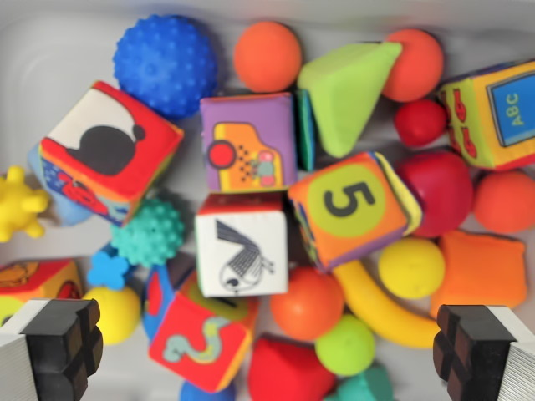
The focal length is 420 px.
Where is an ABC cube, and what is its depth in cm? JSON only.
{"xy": [495, 113], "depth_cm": 35.5}
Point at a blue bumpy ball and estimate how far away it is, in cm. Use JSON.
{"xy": [167, 63], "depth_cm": 33.4}
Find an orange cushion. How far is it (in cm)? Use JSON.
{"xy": [481, 269], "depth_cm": 42.2}
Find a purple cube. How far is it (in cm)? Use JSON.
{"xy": [248, 142], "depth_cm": 34.9}
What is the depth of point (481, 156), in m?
0.370
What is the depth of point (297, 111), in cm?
36.9
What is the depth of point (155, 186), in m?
0.435
